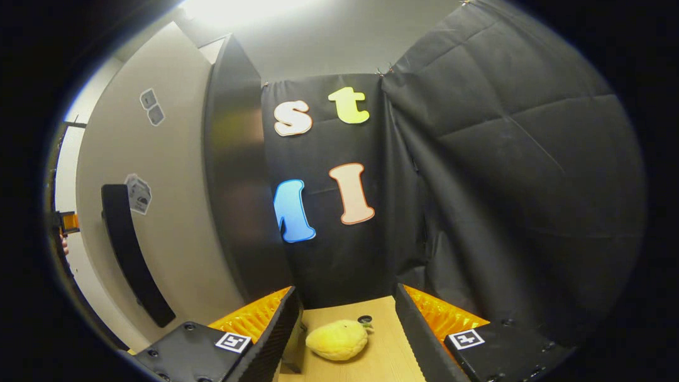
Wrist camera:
In this image, the depth of pixel (454, 222) is roughly 26 inches.
The nearer to the camera, of pixel (234, 308) and pixel (324, 274), is pixel (234, 308).
Relative to the camera, pixel (234, 269) sits at a depth of 11 inches.
